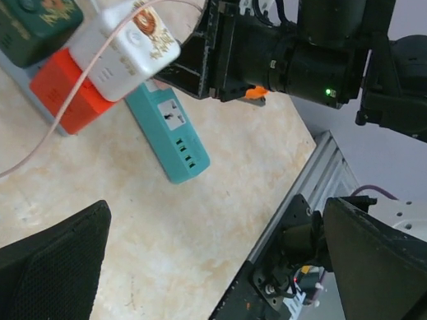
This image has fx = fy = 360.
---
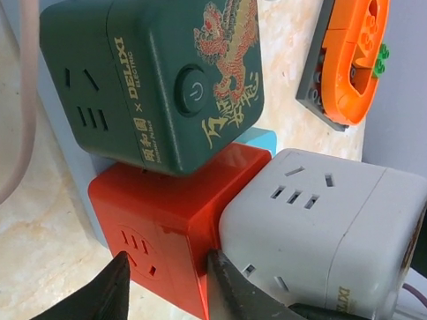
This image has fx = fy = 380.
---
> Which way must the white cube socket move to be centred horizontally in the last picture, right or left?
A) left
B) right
A) left
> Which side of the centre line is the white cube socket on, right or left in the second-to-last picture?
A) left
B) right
A) left
